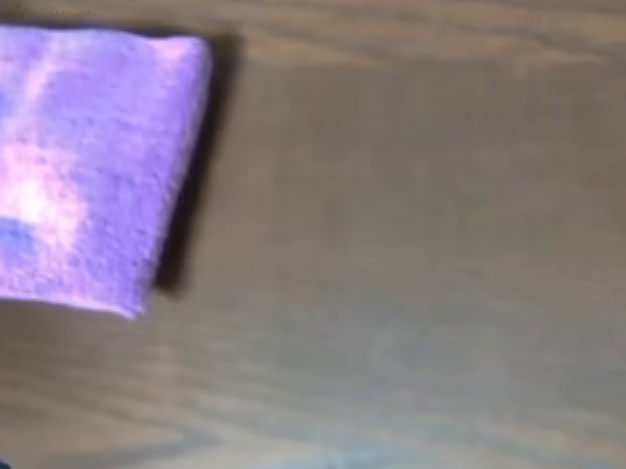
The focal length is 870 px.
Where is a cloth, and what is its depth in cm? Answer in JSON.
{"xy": [22, 185], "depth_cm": 40.2}
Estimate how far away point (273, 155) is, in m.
0.413
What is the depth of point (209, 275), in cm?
40.7
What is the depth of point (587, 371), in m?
0.353
